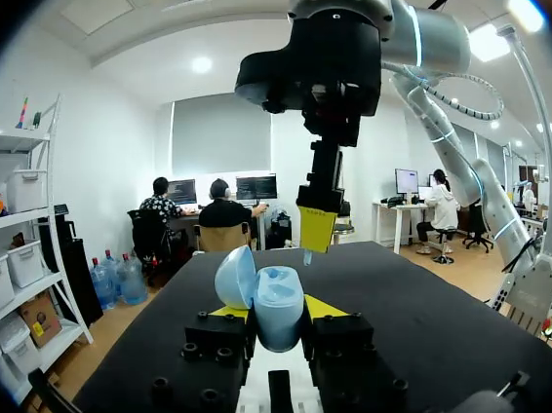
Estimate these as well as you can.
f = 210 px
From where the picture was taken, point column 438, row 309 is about 25 cm away.
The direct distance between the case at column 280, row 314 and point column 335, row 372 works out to 4 cm.
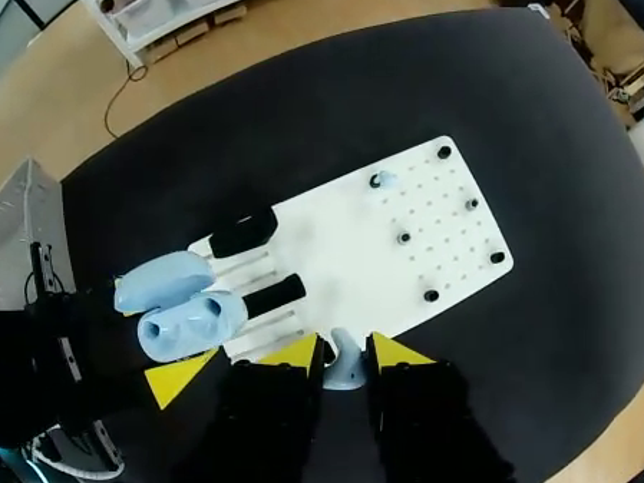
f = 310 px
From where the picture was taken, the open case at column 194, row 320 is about 12 cm away.
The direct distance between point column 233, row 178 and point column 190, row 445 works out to 30 cm.
